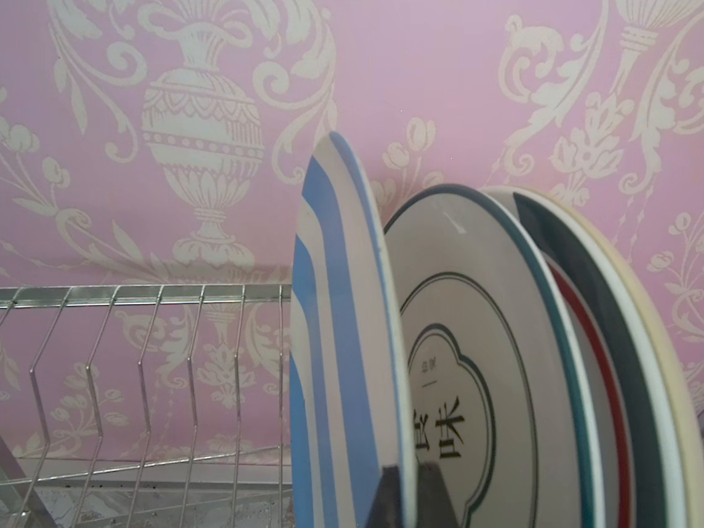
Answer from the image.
Looking at the spot at x=23, y=21 and the spot at x=370, y=407, the camera sits closer to the spot at x=370, y=407.
Seen from the camera, of the spot at x=226, y=420 and the spot at x=612, y=407 the further one is the spot at x=226, y=420.
From the lens, the spot at x=620, y=55 is about twenty-six centimetres away.
The camera sees the spot at x=13, y=388 at a depth of forty-seven centimetres.
Seen from the camera, the spot at x=185, y=364 lies at a depth of forty-five centimetres.
The direct distance between the spot at x=13, y=388 and the spot at x=226, y=420 works out to twenty-one centimetres.
